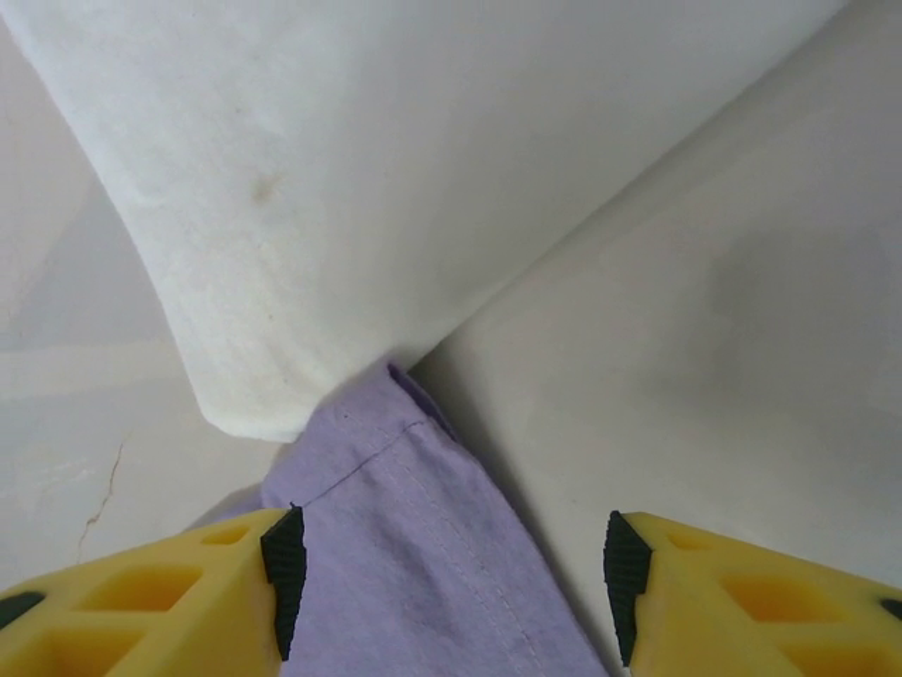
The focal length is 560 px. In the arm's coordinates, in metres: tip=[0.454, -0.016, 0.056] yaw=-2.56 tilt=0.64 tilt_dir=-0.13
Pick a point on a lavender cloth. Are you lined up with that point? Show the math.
Lavender cloth: pixel (430, 581)
Spot straight below the gripper: (539, 474)
Gap right in the image ≈ -0.031 m
Gap up in the image ≈ -0.034 m
Image right, in the arm's axes = (cos(yaw), sin(yaw)) = (cos(-2.56), sin(-2.56)) = (-0.836, -0.549)
Image up, in the arm's axes = (-sin(yaw), cos(yaw)) = (0.549, -0.836)
Move = gap right * image right + gap up * image up = -0.031 * (-0.836, -0.549) + (-0.034) * (0.549, -0.836) = (0.007, 0.045) m
New position = tip + move = (0.454, -0.016) + (0.007, 0.045) = (0.461, 0.029) m
Distance to move = sqrt(0.007^2 + 0.045^2) = 0.046 m
Lined up (within 0.02 m)? 0.046 >= 0.02, so no
